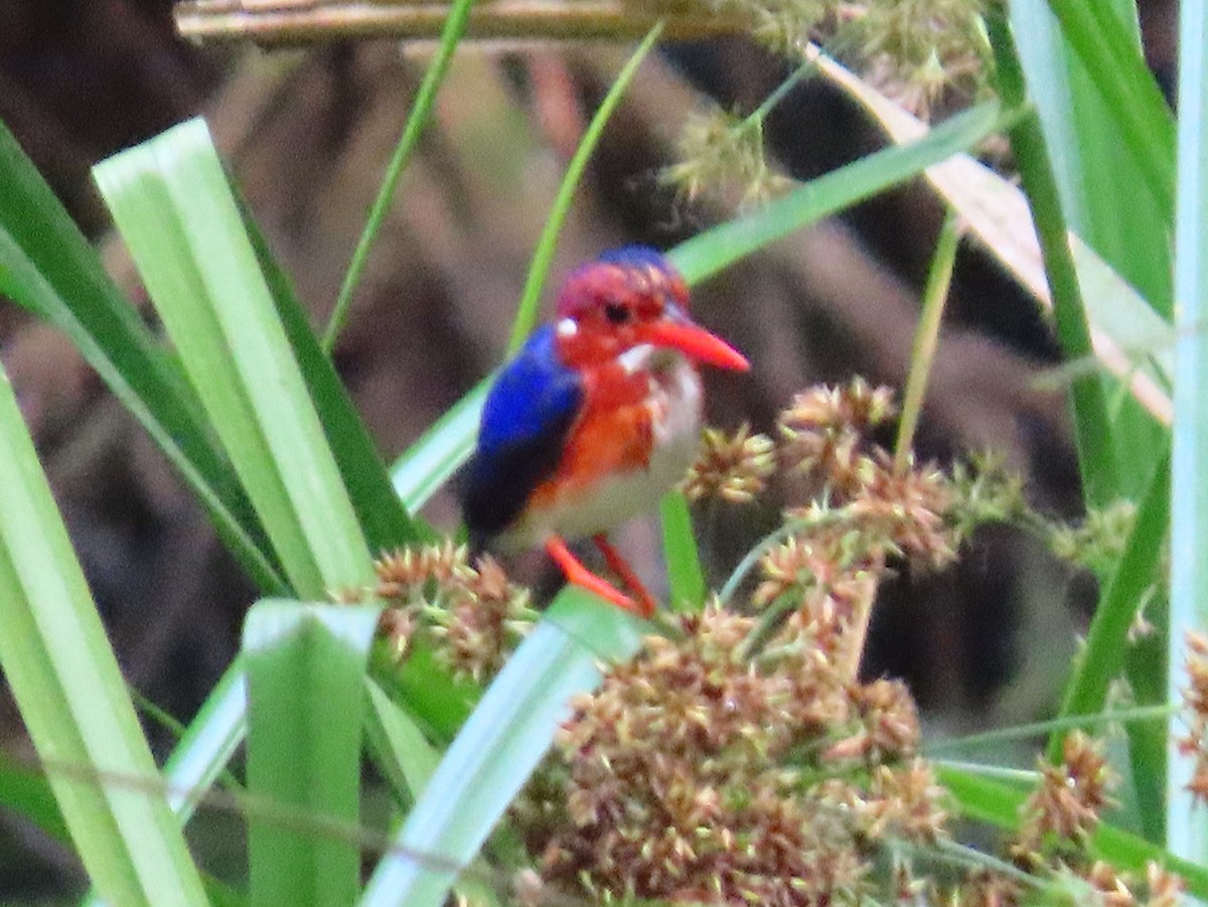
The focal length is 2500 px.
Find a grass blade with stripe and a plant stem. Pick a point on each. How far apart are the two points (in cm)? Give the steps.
Grass blade with stripe: pixel (237, 351), depth ≈ 54.7 cm
Plant stem: pixel (925, 337), depth ≈ 63.9 cm
Difference across the image ≈ 16.3 cm
Depth difference = 63.9 − 54.7 = 9.2 cm
Distance = √(difference across the image² + depth difference²) = √(16.3² + 9.2²) = 18.7 cm
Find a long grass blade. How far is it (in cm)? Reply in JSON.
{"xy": [1058, 279], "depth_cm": 55.7}
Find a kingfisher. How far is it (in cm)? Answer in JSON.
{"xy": [592, 419], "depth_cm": 63.6}
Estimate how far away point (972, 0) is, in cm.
53.4
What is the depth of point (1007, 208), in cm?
64.5
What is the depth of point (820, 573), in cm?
46.9
